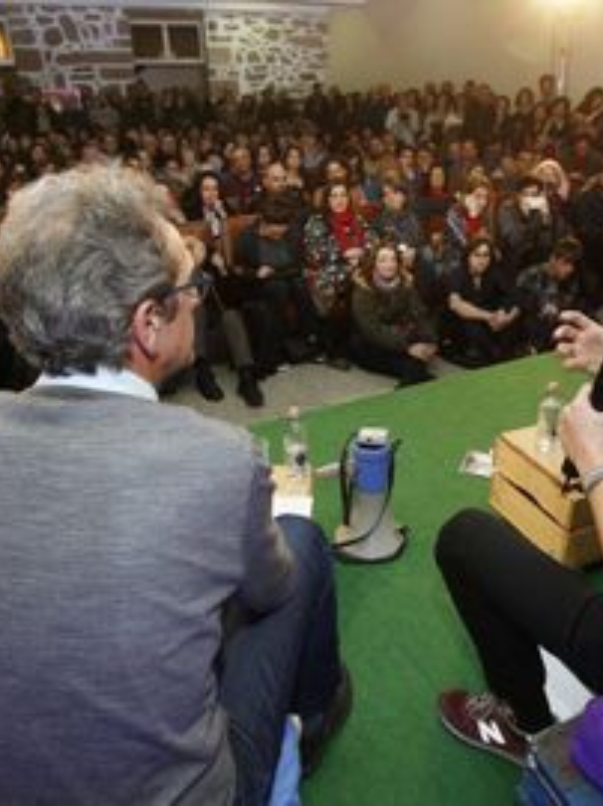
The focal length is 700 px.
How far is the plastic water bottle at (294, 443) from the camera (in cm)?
242.4
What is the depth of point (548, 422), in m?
2.189
